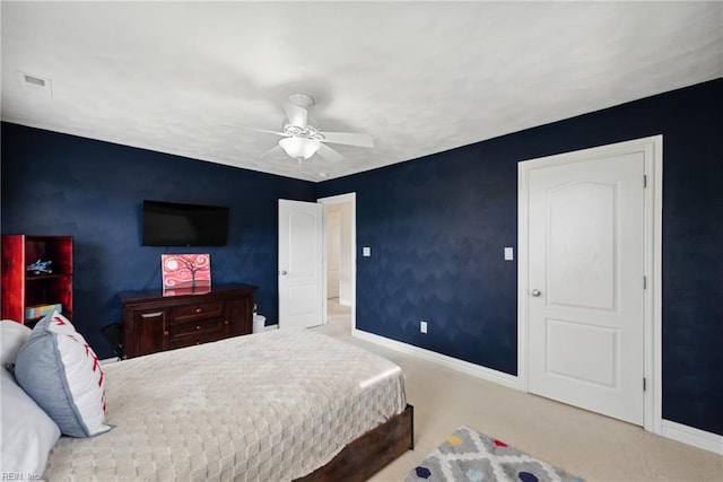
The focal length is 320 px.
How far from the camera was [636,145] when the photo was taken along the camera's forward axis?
2.34m

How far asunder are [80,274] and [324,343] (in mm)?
2696

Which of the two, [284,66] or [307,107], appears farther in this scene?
[307,107]

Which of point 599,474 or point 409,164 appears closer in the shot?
point 599,474

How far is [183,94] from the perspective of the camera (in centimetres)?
225

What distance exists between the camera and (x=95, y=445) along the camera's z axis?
118 centimetres

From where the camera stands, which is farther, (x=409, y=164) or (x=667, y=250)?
(x=409, y=164)

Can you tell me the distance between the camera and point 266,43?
5.48ft

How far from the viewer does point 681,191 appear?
2.18 metres

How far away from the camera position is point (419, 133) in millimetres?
3025

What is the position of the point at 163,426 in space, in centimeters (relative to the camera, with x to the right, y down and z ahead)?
(-82, 76, 131)

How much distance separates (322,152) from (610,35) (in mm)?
1909

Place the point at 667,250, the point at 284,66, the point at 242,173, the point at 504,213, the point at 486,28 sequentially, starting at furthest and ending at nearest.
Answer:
the point at 242,173 > the point at 504,213 > the point at 667,250 > the point at 284,66 > the point at 486,28

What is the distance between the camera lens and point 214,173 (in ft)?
13.5

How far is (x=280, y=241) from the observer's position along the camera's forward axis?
4.67m

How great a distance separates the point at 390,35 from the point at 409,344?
333 centimetres

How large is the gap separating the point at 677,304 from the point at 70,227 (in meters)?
5.16

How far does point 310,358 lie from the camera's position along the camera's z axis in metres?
2.10

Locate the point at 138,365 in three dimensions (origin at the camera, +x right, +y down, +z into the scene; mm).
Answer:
(-1364, 759, 1947)

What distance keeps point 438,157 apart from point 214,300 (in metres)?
2.99

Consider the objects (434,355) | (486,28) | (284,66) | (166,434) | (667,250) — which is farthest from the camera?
(434,355)

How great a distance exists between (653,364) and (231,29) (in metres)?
3.43

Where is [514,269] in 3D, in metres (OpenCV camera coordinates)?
(1.44, 0.27, 3.00)
